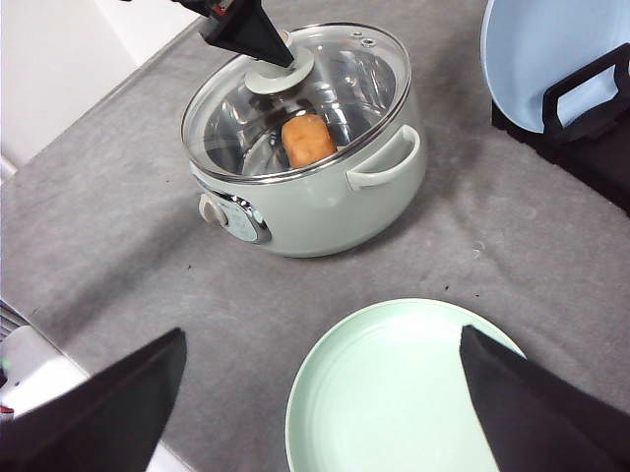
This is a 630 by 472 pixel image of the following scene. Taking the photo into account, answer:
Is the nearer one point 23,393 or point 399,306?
point 399,306

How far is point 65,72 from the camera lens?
1399 millimetres

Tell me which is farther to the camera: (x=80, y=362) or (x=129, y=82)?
(x=129, y=82)

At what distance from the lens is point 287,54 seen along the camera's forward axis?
406mm

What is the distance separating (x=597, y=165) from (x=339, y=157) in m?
0.258

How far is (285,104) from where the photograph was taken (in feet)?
1.693

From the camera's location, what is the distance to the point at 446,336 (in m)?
0.383

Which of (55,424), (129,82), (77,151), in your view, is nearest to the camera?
(55,424)

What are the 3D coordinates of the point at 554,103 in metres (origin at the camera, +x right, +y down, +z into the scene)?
(0.231, -0.131, 0.447)

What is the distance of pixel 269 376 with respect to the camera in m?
0.421

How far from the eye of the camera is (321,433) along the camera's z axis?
365 millimetres

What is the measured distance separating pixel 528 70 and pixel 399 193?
195mm

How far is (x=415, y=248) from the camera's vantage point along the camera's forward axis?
460 millimetres

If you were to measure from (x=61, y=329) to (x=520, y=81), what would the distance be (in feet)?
1.926

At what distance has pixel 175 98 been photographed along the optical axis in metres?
0.790

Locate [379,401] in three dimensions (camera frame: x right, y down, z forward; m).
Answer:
(0.046, 0.139, 0.370)

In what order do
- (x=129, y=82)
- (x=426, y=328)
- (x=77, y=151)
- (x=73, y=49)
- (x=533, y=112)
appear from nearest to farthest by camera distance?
1. (x=426, y=328)
2. (x=533, y=112)
3. (x=77, y=151)
4. (x=129, y=82)
5. (x=73, y=49)

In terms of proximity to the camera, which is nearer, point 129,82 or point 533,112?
point 533,112

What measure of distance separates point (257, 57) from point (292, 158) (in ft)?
0.358

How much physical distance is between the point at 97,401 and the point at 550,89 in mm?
474

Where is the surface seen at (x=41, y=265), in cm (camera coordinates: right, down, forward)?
(-38.6, 4.3, 61.3)

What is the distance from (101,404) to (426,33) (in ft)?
2.369

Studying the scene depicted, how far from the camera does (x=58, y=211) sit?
0.680m
